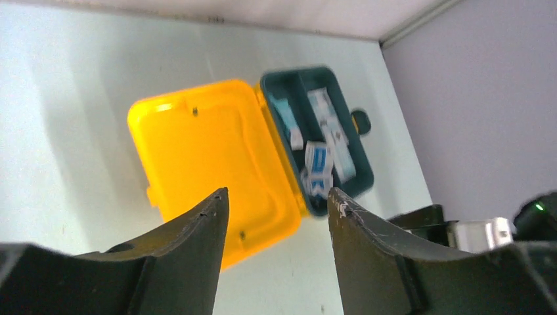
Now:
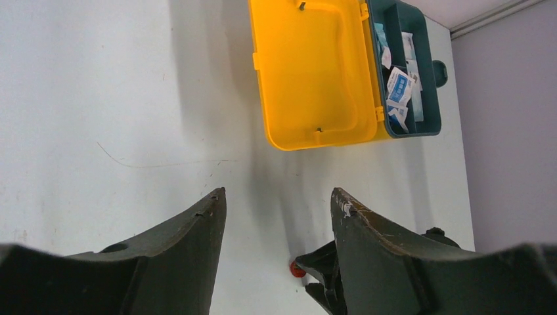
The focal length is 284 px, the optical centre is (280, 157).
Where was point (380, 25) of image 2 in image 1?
[284, 101]
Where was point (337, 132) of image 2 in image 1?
[261, 232]
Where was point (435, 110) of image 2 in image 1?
[365, 161]
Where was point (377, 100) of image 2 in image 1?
[295, 187]
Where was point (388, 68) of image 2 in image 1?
[301, 147]
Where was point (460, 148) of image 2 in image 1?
[414, 158]
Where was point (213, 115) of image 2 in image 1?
hidden
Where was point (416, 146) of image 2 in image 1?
hidden
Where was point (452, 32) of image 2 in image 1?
[381, 43]
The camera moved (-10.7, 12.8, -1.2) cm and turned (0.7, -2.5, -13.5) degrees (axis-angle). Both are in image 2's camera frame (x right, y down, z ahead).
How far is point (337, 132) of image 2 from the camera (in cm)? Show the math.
Match in image 1: (261, 232)
Lens distortion: small
Without the rotation = (261, 232) rotated by (-0.7, 2.5, 13.5) degrees = (256, 230)
Disparity in y = 230 - 132 = 98 px
Pixels from centre = 230 - 157 = 73 px
Depth = (focal length · move down - pixels from centre · move ahead) / disparity = (284 · 12.8 - 73 · (-1.2)) / 98 = (3635.2 - (-87.6)) / 98 = 3722.8 / 98 = 38.0 cm
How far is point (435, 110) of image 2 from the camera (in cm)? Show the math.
Match in image 1: (365, 161)
Lens distortion: small
Without the rotation = (365, 161) rotated by (-0.7, 2.5, 13.5) degrees = (375, 186)
Disparity in y = 186 - 110 = 76 px
Pixels from centre = 186 - 157 = 29 px
Depth = (focal length · move down - pixels from centre · move ahead) / disparity = (284 · 12.8 - 29 · (-1.2)) / 76 = (3635.2 - (-34.8)) / 76 = 3670 / 76 = 48.3 cm
